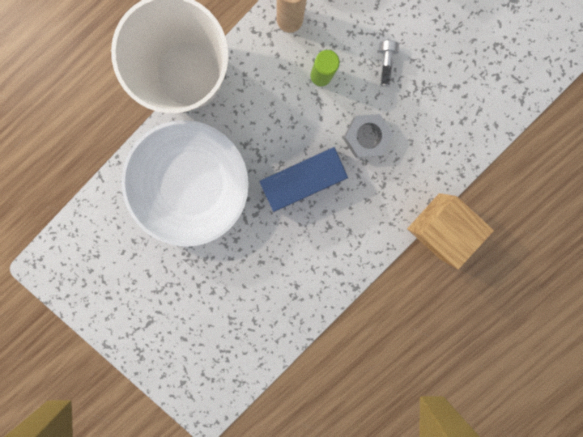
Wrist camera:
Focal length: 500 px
### How far are the bolt near <388, 60> and the point at <244, 102> from each other?
A. 5.6 inches B. 3.1 inches C. 9.9 inches
A.

### Tell me the distance from the viewpoint to the cup near <170, 55>.
A. 18.5 inches B. 9.1 inches C. 37.6 inches D. 76.4 inches
A.

### Depth estimate for the cylinder near <325, 67>, please.
A. 27.4 inches B. 16.5 inches
B.

### If you measured straight from the block near <304, 179> to the cup near <170, 55> with a ruler, what would you get?
A. 6.8 inches B. 20.8 inches C. 11.9 inches
A.

### What depth would a depth sensor at the camera report for the point at <237, 392>?
A. 20.1 inches B. 5.9 inches C. 10.9 inches D. 37.0 inches
A.

### How far away from the viewer does the point at <300, 303> sit?
A. 28.4 inches B. 19.8 inches
B.

